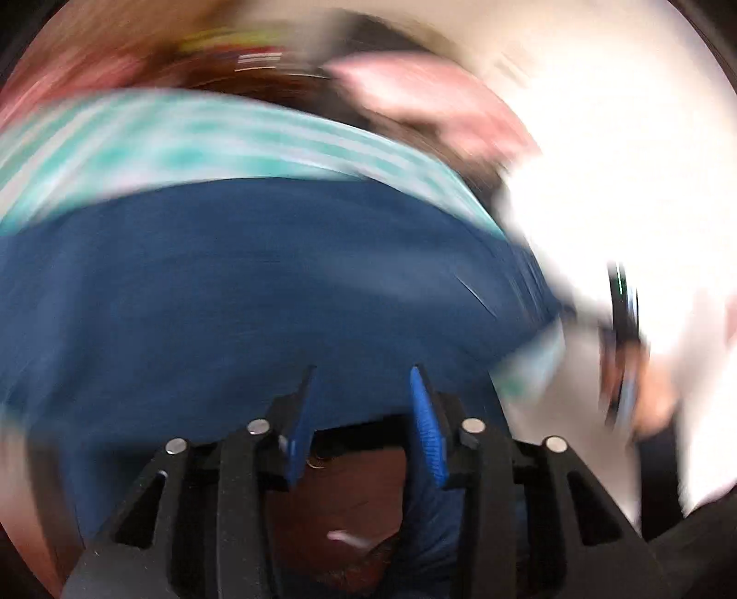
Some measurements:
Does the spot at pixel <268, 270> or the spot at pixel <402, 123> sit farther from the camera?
The spot at pixel <402, 123>
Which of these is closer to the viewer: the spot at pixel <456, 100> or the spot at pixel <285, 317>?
The spot at pixel <285, 317>
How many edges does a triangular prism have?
Nine
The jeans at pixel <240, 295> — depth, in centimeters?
19cm
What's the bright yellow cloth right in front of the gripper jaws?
It's dark blue, not yellow.
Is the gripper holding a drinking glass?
No, no glass is in the gripper.
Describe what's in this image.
A blurry wrist-camera view of a black two-jaw gripper over dark blue fabric, with a teal-and-white checked cloth and other coloured items behind it and a hand near a dark object on the right.
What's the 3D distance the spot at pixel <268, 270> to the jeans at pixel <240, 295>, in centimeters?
3cm
